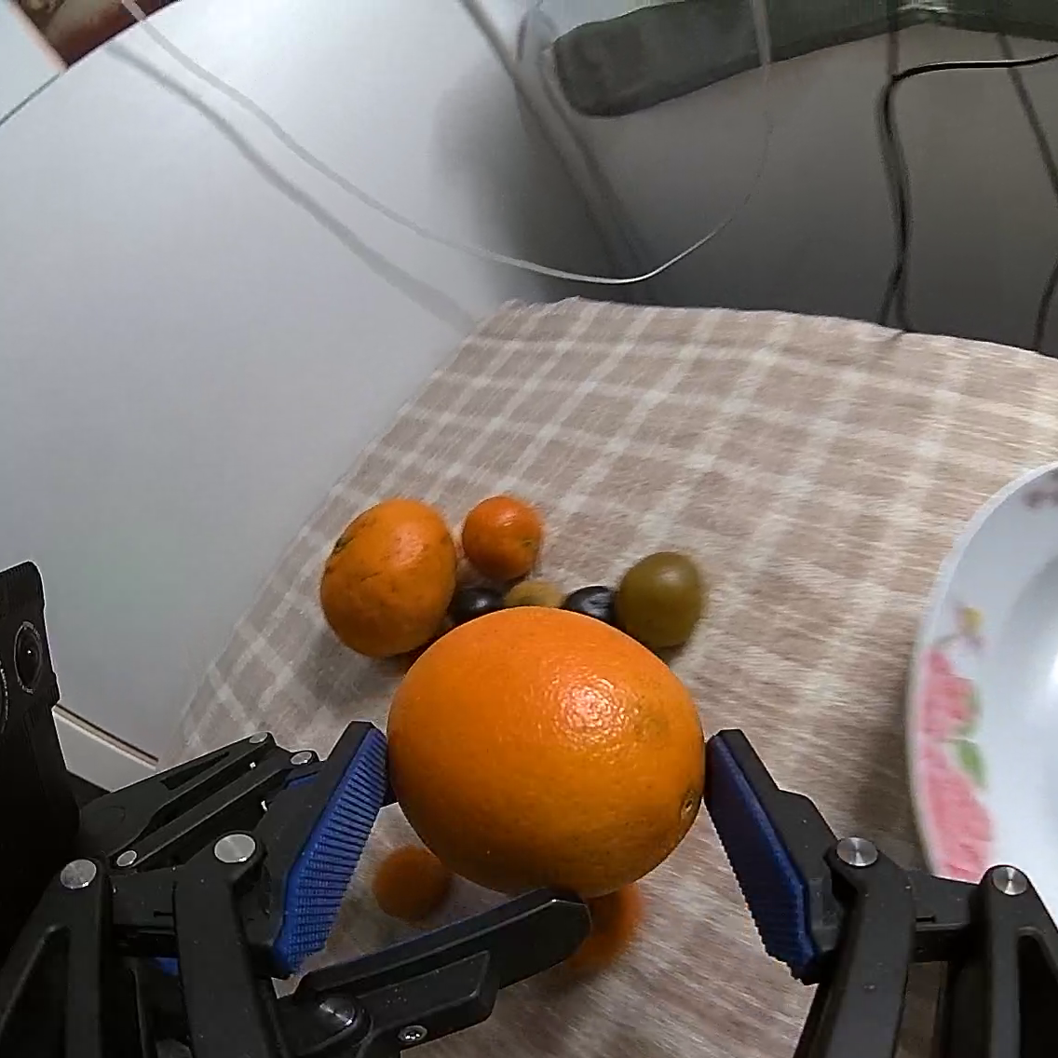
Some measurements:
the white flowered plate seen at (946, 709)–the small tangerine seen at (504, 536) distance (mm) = 184
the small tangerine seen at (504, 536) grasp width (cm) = 4
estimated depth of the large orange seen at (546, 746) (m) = 0.10
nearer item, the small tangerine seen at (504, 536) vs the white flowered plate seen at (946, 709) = white flowered plate
